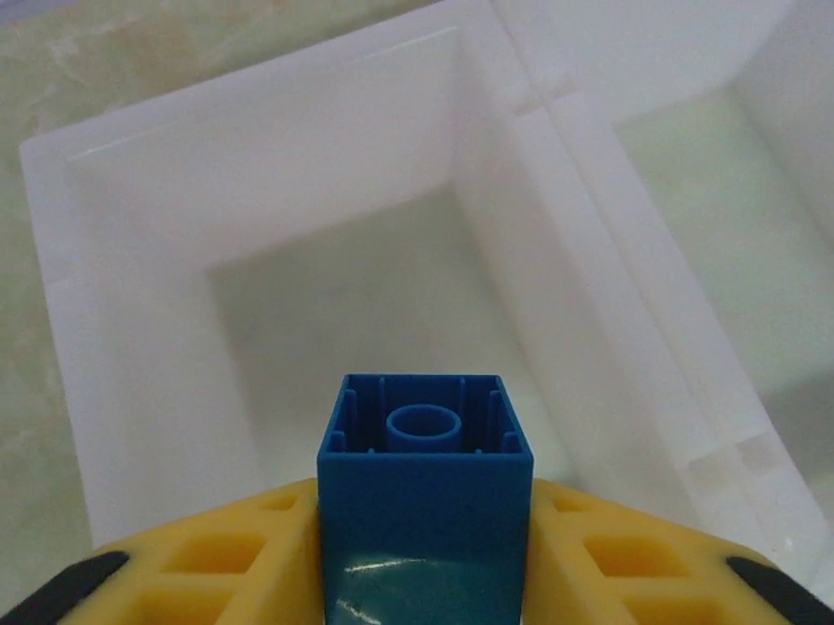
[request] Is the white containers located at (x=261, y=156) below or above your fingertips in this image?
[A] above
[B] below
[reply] A
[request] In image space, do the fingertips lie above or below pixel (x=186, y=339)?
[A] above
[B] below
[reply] B
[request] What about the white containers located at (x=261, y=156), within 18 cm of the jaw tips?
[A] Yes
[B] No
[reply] A
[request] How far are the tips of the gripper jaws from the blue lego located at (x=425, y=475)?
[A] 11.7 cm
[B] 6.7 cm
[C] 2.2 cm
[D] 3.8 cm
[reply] C
